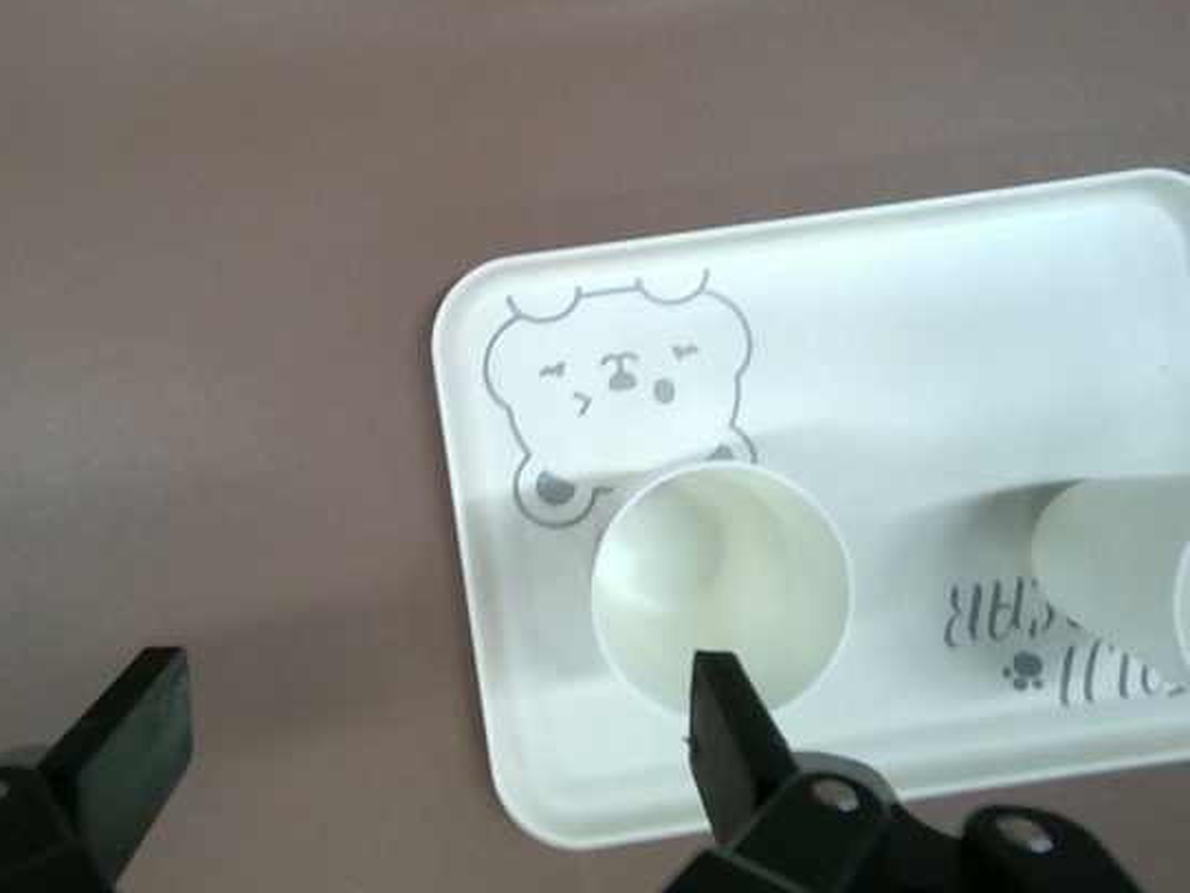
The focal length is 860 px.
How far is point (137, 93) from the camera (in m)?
0.333
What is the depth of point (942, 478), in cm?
32.9
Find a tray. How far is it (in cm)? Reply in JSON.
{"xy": [819, 311], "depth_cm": 33.0}
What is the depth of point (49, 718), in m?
0.326
